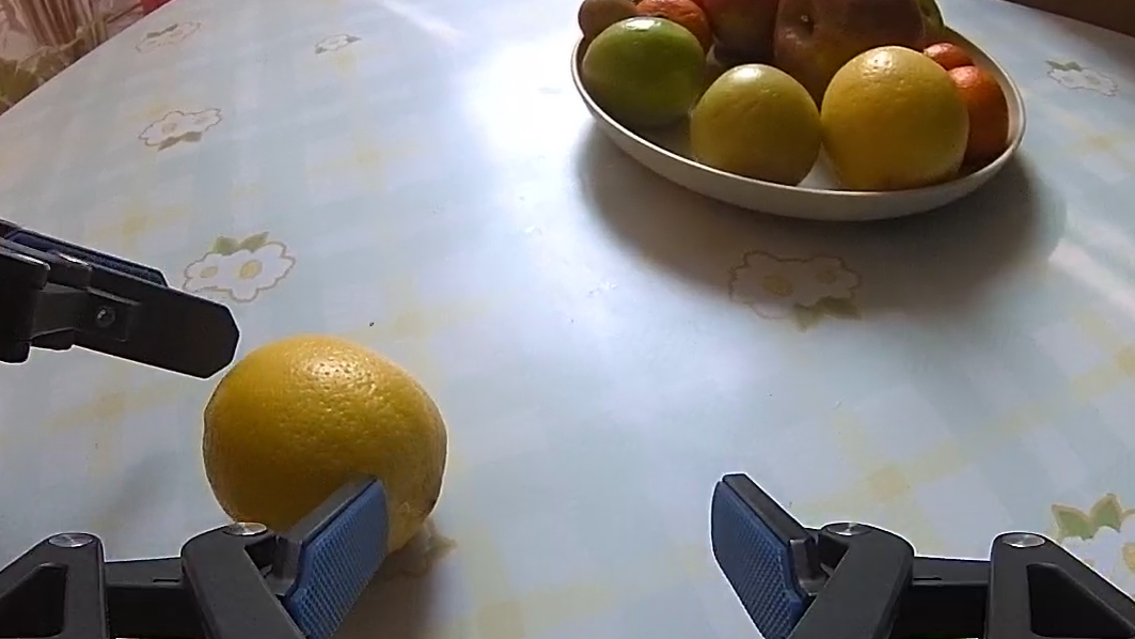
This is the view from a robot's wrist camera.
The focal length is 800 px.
The real-world width of the yellow-green fruit at (x=754, y=123) is close to 2 inches.
From the lens, the yellow-green fruit at (x=754, y=123) is about 10 inches away.
